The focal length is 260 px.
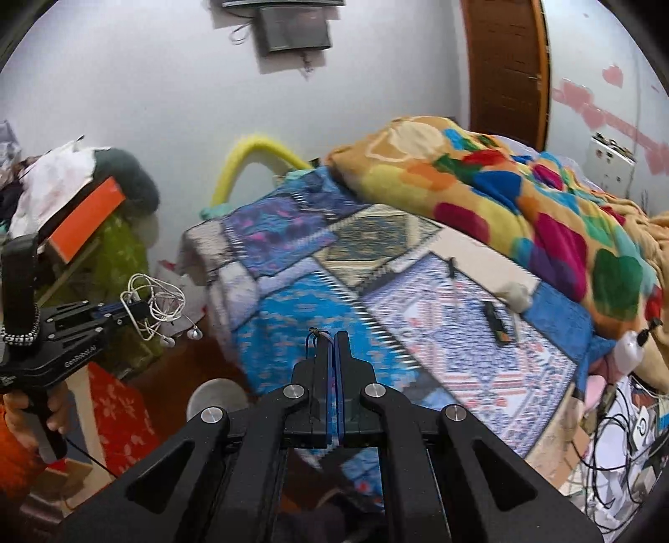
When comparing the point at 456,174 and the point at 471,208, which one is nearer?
the point at 471,208

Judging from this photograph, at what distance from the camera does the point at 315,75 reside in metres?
1.112

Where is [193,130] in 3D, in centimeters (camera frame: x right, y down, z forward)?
(-59.9, -65.9, 91.5)

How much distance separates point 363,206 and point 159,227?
0.987 metres

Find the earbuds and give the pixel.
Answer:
[195, 334]

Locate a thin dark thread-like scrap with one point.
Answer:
(313, 331)

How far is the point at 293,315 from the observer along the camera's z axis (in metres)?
0.389

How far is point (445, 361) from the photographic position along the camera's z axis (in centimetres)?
28.8

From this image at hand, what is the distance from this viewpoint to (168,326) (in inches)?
36.88

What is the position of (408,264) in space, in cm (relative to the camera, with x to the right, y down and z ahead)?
(13.9, -2.1, 42.3)

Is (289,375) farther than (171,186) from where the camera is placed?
No

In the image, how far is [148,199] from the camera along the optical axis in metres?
0.825

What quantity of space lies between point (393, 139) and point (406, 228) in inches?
15.30

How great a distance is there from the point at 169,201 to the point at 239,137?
455 mm

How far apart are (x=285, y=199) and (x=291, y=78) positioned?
37.06 inches

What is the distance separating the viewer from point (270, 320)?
15.53 inches

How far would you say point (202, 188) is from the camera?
108.9cm

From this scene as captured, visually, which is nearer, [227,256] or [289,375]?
[289,375]

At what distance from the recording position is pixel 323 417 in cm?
7.3
